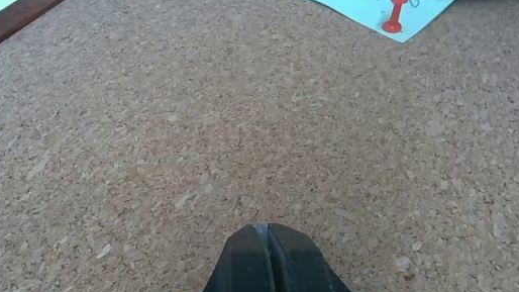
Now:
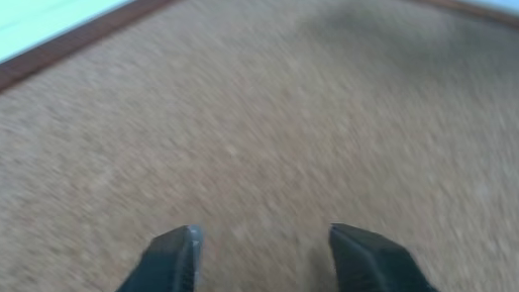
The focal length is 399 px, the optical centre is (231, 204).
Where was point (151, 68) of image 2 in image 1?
[87, 42]
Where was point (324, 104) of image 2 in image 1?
[270, 60]
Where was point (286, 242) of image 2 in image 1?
[230, 214]
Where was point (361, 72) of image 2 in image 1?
[311, 20]
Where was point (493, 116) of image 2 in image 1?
[450, 52]
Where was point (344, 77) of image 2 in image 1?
[292, 28]
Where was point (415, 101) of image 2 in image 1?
[368, 45]
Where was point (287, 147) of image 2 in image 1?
[231, 111]
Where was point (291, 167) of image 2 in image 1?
[235, 132]
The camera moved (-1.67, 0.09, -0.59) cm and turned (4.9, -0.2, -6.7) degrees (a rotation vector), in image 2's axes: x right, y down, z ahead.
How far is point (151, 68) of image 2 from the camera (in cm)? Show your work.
Same point in image 1: (87, 42)
Lens distortion: small
Corrected for the turn = (87, 42) rotated by (-4.9, 0.2, 6.7) degrees = (110, 66)
Shift in x = 110 − 151 = -41 px
Pixels from centre = 110 − 231 = -121 px
Depth = (focal length × move right − pixels from centre × move ahead) ÷ shift = (399 × (-1.67) − (-121) × (-0.59)) ÷ (-41) = (-666.33 − 71.39) ÷ (-41) = -737.72 ÷ (-41) = 18.0 cm
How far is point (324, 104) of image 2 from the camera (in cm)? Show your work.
Same point in image 1: (270, 60)
Lens distortion: small
Corrected for the turn = (270, 60) rotated by (-4.9, 0.2, 6.7) degrees = (285, 103)
Shift in x = 285 − 324 = -39 px
Pixels from centre = 285 − 231 = 54 px
Depth = (focal length × move right − pixels from centre × move ahead) ÷ shift = (399 × (-1.67) − 54 × (-0.59)) ÷ (-39) = (-666.33 − (-31.86)) ÷ (-39) = -634.47 ÷ (-39) = 16.3 cm
